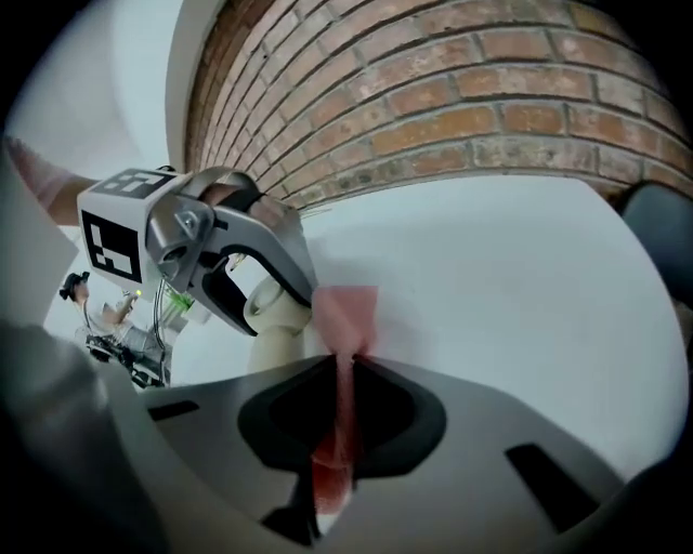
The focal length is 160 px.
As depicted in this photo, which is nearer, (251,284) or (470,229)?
(470,229)

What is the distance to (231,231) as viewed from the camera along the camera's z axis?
96 mm

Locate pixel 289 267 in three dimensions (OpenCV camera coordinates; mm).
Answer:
(-43, -4, 118)

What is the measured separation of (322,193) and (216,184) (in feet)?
1.276

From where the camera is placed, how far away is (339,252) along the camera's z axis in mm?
234

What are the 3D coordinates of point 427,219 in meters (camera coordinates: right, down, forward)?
(0.105, -0.071, 0.197)

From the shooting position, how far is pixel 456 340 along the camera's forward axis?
0.089 m

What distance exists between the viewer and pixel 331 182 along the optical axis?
404 millimetres

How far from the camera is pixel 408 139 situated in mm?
240

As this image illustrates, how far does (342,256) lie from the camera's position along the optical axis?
0.726ft

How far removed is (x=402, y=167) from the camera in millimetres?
289

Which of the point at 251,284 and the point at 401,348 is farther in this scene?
the point at 251,284

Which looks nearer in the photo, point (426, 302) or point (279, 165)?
point (426, 302)

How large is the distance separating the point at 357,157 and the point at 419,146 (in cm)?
13.6

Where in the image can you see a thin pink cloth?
[348, 315]

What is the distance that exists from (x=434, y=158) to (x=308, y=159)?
0.314m

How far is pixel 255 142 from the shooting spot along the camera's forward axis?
1.323 feet

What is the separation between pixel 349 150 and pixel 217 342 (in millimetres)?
452
